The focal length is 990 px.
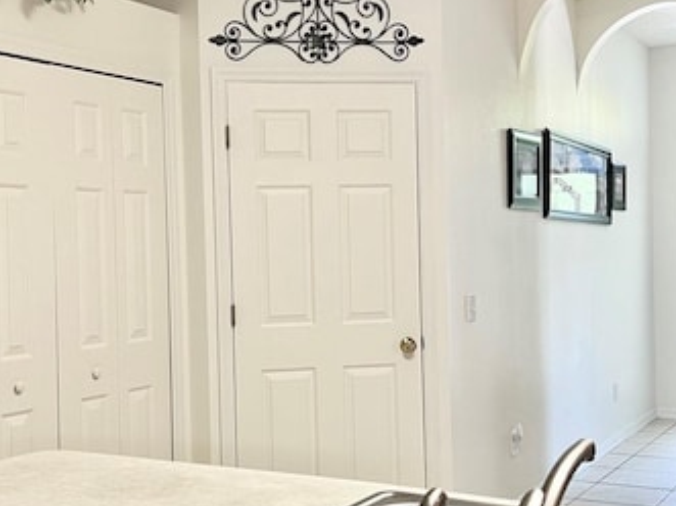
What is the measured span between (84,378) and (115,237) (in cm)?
51

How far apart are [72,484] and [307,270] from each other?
2.03 m

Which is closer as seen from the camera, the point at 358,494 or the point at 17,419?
the point at 358,494

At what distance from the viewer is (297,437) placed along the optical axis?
3834 millimetres

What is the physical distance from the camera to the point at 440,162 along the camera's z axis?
3947 millimetres

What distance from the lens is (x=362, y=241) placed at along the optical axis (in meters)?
3.93

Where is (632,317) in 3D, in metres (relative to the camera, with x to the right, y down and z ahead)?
(1.98, 0.43, 6.76)

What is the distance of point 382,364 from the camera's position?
3.93 meters

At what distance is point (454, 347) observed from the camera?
158 inches

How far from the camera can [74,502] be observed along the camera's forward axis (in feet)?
5.83

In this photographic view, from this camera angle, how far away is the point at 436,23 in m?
3.95

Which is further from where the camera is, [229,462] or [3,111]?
[229,462]

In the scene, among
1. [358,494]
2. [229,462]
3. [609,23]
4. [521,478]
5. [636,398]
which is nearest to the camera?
[358,494]

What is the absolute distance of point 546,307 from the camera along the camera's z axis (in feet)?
16.7

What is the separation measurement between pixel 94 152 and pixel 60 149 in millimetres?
178

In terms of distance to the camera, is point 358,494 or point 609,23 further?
point 609,23

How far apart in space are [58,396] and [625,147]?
461cm

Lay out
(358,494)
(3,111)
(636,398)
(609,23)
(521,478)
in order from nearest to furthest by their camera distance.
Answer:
(358,494) → (3,111) → (521,478) → (609,23) → (636,398)

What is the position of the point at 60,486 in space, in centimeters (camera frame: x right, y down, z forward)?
(-54, 45, 191)

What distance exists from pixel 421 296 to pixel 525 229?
3.58ft

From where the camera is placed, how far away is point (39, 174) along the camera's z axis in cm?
321

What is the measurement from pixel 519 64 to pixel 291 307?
1.80 meters

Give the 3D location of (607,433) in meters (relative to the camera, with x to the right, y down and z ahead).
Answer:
(1.67, 1.12, 6.19)
